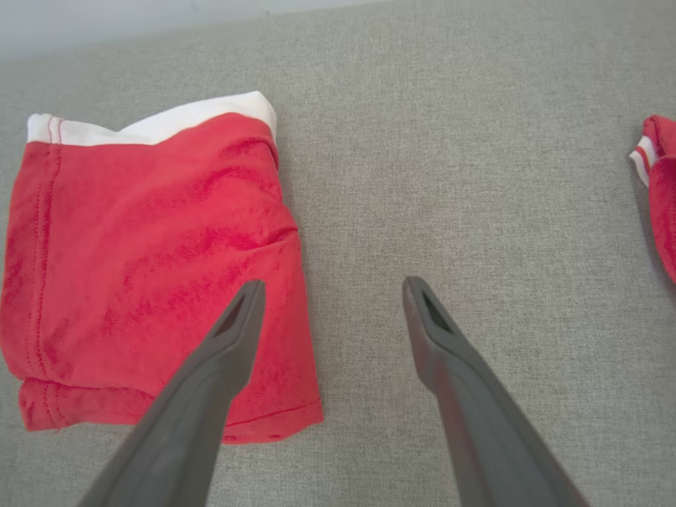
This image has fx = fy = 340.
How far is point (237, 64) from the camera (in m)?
0.28
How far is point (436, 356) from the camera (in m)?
0.08
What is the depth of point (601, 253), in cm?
18.7
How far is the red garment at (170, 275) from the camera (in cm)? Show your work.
Actual span ~ 15.4 cm
Opposite edges: (2, 293), (300, 262)
Span in the image = sqrt((300 - 2)**2 + (293 - 262)**2) = 300 px
Distance from the camera = focal length * actual span / span in the image = 340 * 15.4 / 300 = 17.5 cm
